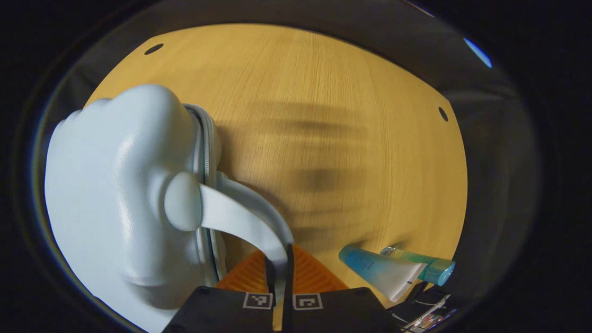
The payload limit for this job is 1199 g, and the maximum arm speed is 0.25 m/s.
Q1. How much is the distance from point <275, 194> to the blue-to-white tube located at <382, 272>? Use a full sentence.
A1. The Euclidean distance from point <275, 194> to the blue-to-white tube located at <382, 272> measures 15.7 cm.

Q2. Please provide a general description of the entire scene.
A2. A wide-angle view looks down on a light wooden tabletop with a dark surround. A large pale, moulded case with a zip and a handle strap occupies the left side, and the strap extends towards the orange gripper fingers at the bottom. Tubes in blue, white and green tones lie at the lower right.

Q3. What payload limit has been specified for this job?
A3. The specified payload limit is 1199 g.

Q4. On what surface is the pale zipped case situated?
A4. The pale zipped case is on the wooden table.

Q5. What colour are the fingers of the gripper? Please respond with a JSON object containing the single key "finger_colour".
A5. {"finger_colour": "orange"}

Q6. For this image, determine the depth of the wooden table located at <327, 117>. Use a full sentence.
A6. The distance from the camera to the wooden table located at <327, 117> comes out to 23.2 cm.

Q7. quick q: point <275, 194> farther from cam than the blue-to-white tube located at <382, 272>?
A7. yep

